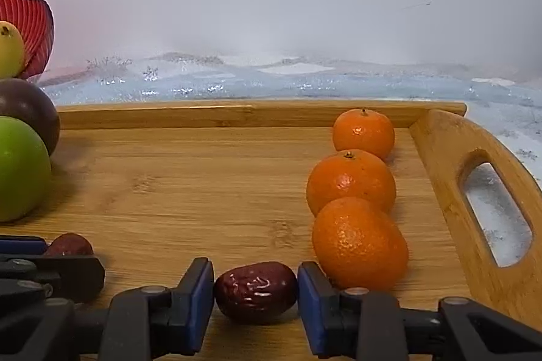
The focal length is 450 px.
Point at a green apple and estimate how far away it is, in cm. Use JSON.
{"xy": [0, 162], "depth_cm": 21.2}
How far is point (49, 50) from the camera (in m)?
0.473
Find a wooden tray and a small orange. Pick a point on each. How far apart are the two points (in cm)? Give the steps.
Wooden tray: at (162, 184), depth ≈ 26.2 cm
Small orange: at (358, 248), depth ≈ 16.3 cm
Offset across the image ≈ 9.4 cm
Depth offset = 26.2 - 16.3 = 9.9 cm
Distance = sqrt(offset across the image^2 + depth offset^2) = sqrt(9.4^2 + 9.9^2) = 13.7 cm
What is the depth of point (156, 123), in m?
0.333
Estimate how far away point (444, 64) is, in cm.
57.5
